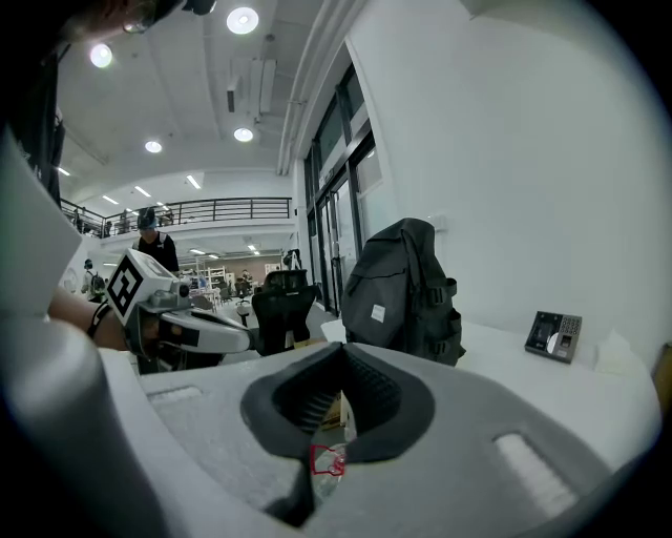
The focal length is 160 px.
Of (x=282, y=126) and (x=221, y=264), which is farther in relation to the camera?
(x=221, y=264)

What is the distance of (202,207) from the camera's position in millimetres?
4378

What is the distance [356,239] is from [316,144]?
11.239ft

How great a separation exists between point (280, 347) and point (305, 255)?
3.38 meters

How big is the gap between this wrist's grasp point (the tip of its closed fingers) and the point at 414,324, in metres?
0.23

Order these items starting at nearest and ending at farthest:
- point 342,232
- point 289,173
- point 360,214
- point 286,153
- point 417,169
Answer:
point 417,169 < point 360,214 < point 342,232 < point 286,153 < point 289,173

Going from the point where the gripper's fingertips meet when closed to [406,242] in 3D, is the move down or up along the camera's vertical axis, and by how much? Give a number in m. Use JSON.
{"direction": "up", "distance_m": 0.102}

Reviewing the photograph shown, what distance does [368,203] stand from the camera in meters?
1.98

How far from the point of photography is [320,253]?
3670mm

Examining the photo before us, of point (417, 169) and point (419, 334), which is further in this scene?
point (417, 169)

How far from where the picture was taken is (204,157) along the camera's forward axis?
3.88 meters

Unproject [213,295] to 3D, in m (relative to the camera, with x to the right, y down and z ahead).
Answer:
(-4.936, 1.214, 5.384)

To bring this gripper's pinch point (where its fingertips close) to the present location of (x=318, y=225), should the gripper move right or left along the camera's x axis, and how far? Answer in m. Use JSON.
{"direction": "left", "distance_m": 0.417}

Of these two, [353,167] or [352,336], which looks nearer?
[352,336]

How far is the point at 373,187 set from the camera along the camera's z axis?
1.83 m

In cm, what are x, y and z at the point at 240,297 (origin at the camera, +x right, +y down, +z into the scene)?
(-397.8, 134.4, 595.0)

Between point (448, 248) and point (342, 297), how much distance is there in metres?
0.68

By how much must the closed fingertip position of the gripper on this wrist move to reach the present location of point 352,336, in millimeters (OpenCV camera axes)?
(48, 137, 295)

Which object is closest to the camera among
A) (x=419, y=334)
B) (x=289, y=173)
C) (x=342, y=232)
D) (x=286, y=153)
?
(x=419, y=334)

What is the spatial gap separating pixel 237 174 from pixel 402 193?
612.3 cm

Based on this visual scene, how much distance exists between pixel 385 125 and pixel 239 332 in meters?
1.59

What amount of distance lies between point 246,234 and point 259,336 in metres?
4.83

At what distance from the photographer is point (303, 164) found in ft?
14.90

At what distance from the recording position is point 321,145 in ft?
11.53

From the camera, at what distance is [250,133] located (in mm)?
3397

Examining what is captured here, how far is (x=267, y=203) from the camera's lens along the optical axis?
5062mm

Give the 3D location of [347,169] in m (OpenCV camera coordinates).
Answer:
(0.155, -1.452, 2.190)
